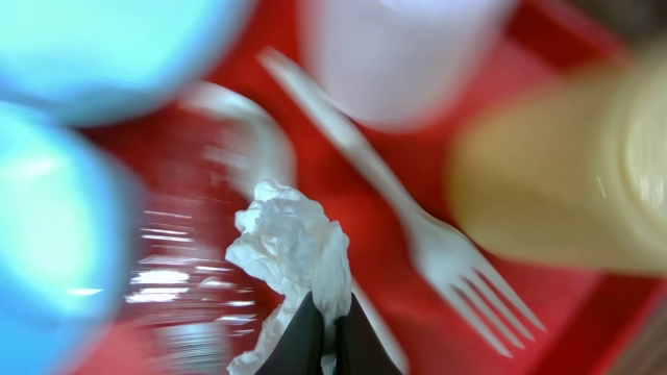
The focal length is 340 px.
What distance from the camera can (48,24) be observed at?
0.172 metres

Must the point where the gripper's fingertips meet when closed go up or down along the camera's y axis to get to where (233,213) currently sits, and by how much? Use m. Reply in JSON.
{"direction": "up", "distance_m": 0.022}

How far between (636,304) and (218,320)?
0.186 meters

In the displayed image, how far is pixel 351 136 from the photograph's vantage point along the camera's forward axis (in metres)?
0.164

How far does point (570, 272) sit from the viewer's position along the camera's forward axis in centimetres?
15.6

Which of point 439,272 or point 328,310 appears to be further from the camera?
point 439,272

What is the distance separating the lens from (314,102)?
0.166 m

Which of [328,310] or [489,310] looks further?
[489,310]

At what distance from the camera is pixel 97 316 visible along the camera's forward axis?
16.9cm

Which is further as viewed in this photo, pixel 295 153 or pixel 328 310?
pixel 295 153

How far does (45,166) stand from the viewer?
16.4 cm

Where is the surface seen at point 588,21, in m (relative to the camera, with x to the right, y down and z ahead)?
(0.125, -0.083, 0.165)

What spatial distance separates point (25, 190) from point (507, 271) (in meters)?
0.237

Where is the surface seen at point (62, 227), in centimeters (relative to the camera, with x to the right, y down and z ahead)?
(-13.7, 1.9, 16.8)

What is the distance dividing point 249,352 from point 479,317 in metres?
0.111

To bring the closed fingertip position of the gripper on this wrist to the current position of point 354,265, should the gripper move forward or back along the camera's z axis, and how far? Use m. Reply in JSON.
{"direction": "forward", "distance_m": 0.068}

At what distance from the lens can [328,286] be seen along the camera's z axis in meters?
0.085

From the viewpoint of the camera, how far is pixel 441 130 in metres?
0.164

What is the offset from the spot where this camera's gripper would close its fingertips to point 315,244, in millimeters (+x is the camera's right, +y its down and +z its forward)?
(-5, -17, 7)

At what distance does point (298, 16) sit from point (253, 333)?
16.0 cm

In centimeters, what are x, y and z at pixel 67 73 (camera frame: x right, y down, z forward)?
(-13.6, -5.9, 17.1)

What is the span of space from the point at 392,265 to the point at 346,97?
8.5cm

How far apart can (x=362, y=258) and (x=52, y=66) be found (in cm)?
18.5

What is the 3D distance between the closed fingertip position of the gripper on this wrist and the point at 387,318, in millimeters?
77

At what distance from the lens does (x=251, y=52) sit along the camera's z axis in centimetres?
17.0
